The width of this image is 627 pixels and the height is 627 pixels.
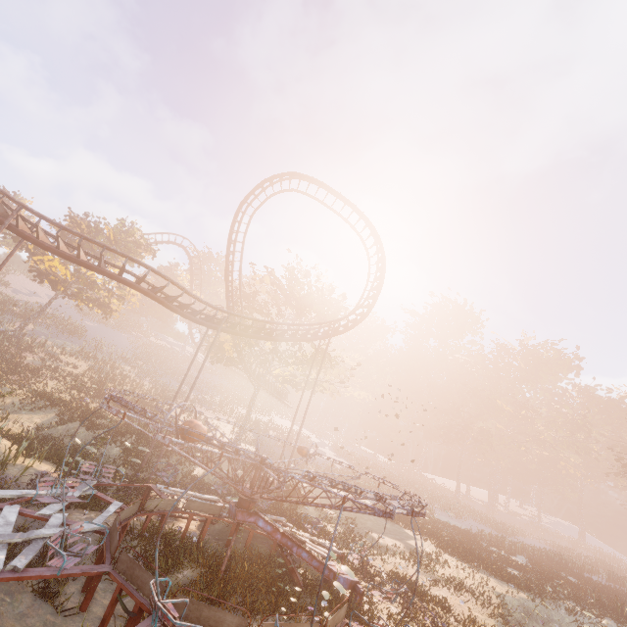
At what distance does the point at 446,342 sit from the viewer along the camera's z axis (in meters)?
72.0

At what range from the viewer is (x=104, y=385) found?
95.9 feet

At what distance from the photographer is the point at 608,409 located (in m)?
65.1

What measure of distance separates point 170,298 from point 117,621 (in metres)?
13.3

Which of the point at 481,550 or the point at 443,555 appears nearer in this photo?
the point at 443,555

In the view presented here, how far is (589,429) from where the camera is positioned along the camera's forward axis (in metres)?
52.2

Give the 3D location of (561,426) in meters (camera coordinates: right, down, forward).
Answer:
(46.22, 21.06, 58.34)

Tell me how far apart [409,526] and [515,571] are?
7.34 meters

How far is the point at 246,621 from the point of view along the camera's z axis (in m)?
6.11

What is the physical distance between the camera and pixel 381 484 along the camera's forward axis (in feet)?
143

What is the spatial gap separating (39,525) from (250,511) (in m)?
6.22

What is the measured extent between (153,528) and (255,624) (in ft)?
17.8

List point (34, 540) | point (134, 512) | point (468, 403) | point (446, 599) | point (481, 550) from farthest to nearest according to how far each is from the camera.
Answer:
point (468, 403) → point (481, 550) → point (446, 599) → point (134, 512) → point (34, 540)

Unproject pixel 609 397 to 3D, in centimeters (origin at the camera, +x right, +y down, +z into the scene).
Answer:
(6044, 1708, 6394)

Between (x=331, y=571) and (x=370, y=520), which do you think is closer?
(x=331, y=571)

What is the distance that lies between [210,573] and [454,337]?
68.7 m

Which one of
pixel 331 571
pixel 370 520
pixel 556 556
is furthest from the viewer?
pixel 556 556

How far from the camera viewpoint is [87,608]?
728 centimetres

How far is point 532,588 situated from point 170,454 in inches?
885

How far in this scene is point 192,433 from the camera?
21.5ft

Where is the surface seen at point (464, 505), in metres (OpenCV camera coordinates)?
(25.03, 31.67, 51.84)

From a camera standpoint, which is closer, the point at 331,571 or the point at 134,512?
the point at 134,512

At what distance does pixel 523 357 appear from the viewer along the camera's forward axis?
205ft
